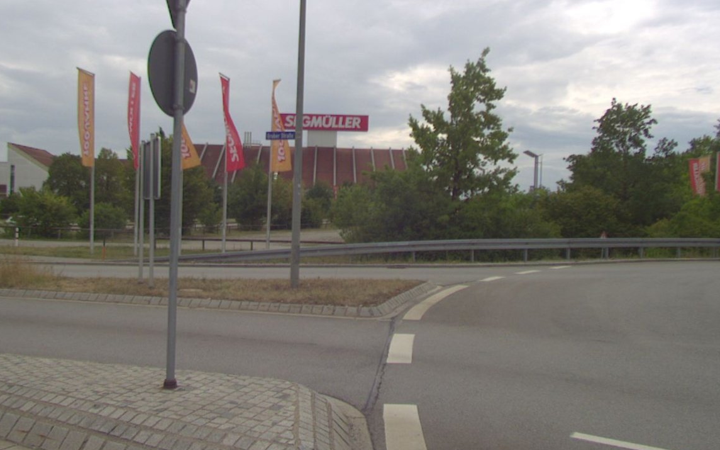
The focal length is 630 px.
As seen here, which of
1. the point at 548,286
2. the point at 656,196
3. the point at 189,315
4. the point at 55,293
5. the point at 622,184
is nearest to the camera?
the point at 189,315

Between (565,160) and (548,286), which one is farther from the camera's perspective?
(565,160)

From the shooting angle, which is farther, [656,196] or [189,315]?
[656,196]

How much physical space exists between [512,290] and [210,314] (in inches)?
259

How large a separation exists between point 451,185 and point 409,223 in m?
3.24

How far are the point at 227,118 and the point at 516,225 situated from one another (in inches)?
649

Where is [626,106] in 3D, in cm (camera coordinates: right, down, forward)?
(1777, -773, 4398)

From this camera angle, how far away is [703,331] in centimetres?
868

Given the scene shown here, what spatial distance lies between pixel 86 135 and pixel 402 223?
48.4 ft

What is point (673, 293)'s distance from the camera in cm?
1313

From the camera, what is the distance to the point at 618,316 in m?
9.94

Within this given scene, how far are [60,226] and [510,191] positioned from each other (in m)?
31.0

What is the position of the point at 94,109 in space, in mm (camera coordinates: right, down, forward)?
(-11991, -5073, 27289)

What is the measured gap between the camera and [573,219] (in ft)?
130

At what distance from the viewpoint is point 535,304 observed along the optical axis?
1096cm

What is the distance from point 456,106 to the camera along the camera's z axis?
2918 centimetres

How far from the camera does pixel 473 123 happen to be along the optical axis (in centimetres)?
3060

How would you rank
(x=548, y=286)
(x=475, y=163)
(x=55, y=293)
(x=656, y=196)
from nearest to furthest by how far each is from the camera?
(x=55, y=293) → (x=548, y=286) → (x=475, y=163) → (x=656, y=196)

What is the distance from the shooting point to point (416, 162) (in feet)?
93.8

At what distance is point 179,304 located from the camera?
392 inches

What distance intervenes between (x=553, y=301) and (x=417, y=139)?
1951 centimetres

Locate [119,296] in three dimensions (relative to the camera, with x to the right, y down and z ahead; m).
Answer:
(-4.17, 1.20, 10.56)

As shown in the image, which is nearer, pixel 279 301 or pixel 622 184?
pixel 279 301
